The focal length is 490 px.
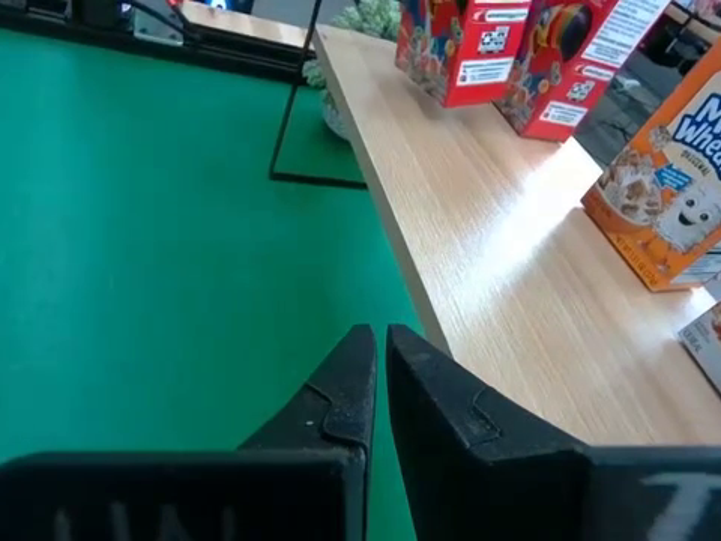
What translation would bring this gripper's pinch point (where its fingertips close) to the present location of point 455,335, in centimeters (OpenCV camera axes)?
(3.0, 0.7, 8.3)

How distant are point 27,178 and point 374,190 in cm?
27.7

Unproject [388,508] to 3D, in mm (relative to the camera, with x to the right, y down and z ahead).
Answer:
(16, 140, 288)

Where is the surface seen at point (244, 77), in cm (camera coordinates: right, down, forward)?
(-13.7, -22.6, 56.6)

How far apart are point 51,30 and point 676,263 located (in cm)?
58.0

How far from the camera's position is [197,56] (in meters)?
0.541

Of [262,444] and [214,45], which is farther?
[214,45]

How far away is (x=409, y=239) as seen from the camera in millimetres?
223

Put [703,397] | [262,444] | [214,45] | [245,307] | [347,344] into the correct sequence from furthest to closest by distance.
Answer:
[214,45], [245,307], [703,397], [347,344], [262,444]

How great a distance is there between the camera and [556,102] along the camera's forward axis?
33.0 cm

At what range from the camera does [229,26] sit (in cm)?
62.0

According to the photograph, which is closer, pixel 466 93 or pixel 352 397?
pixel 352 397

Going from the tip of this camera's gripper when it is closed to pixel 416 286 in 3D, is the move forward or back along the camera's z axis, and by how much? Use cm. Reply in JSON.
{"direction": "forward", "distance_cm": 10.1}

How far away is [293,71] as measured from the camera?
58.8 centimetres

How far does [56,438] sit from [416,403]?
24.6 centimetres

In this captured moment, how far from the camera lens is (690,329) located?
0.239m

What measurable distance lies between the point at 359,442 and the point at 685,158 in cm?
26.3

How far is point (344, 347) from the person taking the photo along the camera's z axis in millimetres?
92

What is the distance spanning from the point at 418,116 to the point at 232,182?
0.639ft

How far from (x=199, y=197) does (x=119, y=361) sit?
167mm

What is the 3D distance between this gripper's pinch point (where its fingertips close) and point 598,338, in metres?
0.152

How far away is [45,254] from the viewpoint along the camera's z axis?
0.317m

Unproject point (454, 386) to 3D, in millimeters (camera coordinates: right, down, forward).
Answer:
(14, 18, 76)

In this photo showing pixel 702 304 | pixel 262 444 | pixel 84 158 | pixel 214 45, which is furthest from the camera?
pixel 214 45

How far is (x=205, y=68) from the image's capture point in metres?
0.550

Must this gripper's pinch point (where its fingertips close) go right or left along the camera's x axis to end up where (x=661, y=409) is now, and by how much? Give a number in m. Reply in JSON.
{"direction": "right", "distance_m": 0.118}

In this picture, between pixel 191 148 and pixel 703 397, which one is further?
pixel 191 148
